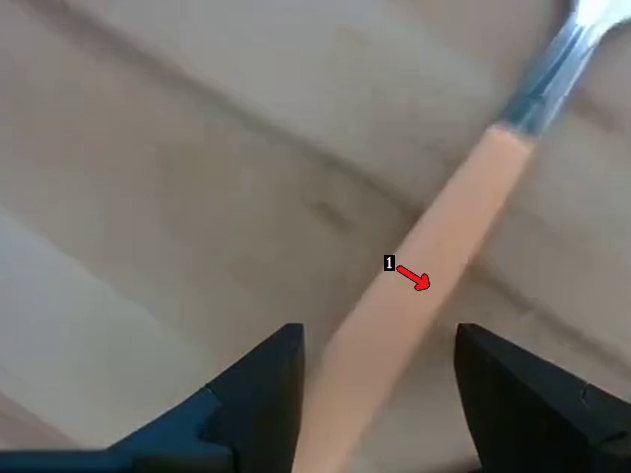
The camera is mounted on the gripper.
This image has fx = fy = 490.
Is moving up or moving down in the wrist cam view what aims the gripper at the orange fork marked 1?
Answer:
Up.
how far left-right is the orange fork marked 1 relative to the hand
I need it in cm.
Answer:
0.6 centimeters right.
